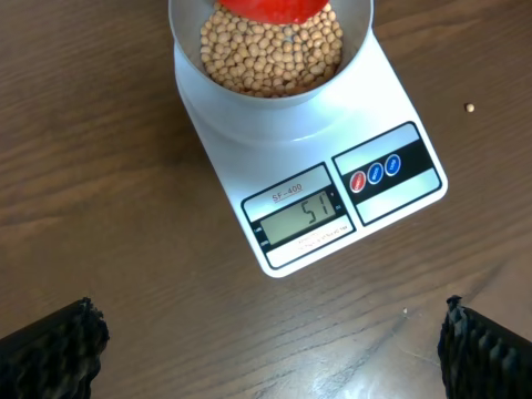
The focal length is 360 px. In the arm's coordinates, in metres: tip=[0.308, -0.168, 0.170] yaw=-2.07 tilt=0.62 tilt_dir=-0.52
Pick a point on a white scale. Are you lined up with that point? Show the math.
White scale: at (299, 144)
Spot straight below the gripper: (271, 283)
Error right in the image ≈ 0.019 m
Error up in the image ≈ 0.098 m
Image right, in the arm's axes = (cos(yaw), sin(yaw)) = (cos(-2.07), sin(-2.07)) = (-0.479, -0.878)
Image up, in the arm's axes = (-sin(yaw), cos(yaw)) = (0.878, -0.479)
Move = error right × image right + error up × image up = 0.019 × (-0.479, -0.878) + 0.098 × (0.878, -0.479) = (0.077, -0.064) m
Goal = tip + move = (0.308, -0.168) + (0.077, -0.064) = (0.385, -0.232) m
Length of the move = √(0.077² + (-0.064)²) = 0.100 m
Lined up (within 0.02 m)? 0.100 ≥ 0.02, so no
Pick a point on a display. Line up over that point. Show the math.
Display: at (299, 216)
Spot straight below the gripper: (271, 283)
Error right in the image ≈ 0.020 m
Error up in the image ≈ 0.047 m
Image right, in the arm's axes = (cos(yaw), sin(yaw)) = (cos(-2.07), sin(-2.07)) = (-0.479, -0.878)
Image up, in the arm's axes = (-sin(yaw), cos(yaw)) = (0.878, -0.479)
Move = error right × image right + error up × image up = 0.020 × (-0.479, -0.878) + 0.047 × (0.878, -0.479) = (0.032, -0.040) m
Goal = tip + move = (0.308, -0.168) + (0.032, -0.040) = (0.340, -0.208) m
Length of the move = √(0.032² + (-0.040)²) = 0.051 m
Lined up before the move (within 0.02 m)? 0.051 ≥ 0.02, so no
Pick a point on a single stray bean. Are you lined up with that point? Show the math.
Single stray bean: at (469, 108)
Spot straight below the gripper: (271, 283)
Error right in the image ≈ 0.158 m
Error up in the image ≈ 0.138 m
Image right, in the arm's axes = (cos(yaw), sin(yaw)) = (cos(-2.07), sin(-2.07)) = (-0.479, -0.878)
Image up, in the arm's axes = (-sin(yaw), cos(yaw)) = (0.878, -0.479)
Move = error right × image right + error up × image up = 0.158 × (-0.479, -0.878) + 0.138 × (0.878, -0.479) = (0.045, -0.205) m
Goal = tip + move = (0.308, -0.168) + (0.045, -0.205) = (0.353, -0.373) m
Length of the move = √(0.045² + (-0.205)²) = 0.210 m
Lined up (within 0.02 m)? 0.210 ≥ 0.02, so no
